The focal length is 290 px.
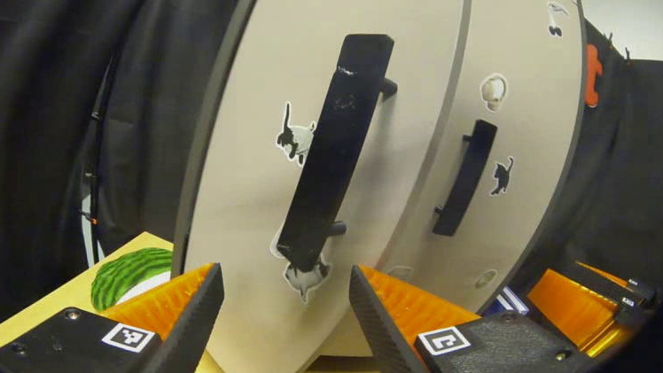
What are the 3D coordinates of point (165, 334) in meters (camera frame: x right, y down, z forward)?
(-0.052, 0.060, 0.071)

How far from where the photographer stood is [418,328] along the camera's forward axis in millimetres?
88

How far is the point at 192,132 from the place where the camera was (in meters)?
0.62

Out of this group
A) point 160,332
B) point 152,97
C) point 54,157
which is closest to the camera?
point 160,332

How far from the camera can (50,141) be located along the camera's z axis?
14.41 inches

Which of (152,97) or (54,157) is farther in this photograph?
(152,97)

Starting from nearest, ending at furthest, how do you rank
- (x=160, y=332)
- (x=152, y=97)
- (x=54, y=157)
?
(x=160, y=332) < (x=54, y=157) < (x=152, y=97)

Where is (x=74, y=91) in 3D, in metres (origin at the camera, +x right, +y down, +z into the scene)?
(-0.541, -0.205, 0.381)

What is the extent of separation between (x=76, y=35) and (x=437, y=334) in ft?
2.30

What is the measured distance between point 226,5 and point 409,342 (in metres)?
0.75

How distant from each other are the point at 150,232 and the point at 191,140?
364 millimetres

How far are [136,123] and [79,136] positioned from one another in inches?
6.34

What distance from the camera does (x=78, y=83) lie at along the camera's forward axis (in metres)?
0.38

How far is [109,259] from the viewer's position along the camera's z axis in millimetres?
530

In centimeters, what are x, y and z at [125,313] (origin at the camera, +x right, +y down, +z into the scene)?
(-7.1, 5.7, 7.4)

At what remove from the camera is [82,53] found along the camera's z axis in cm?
35.3

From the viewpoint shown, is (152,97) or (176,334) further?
(152,97)

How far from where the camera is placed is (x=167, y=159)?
2.095ft

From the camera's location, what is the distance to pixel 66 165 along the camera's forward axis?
1.446 feet

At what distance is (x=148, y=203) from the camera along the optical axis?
682mm

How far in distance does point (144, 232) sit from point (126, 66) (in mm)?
550

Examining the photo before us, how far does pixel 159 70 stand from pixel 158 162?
27.5 centimetres
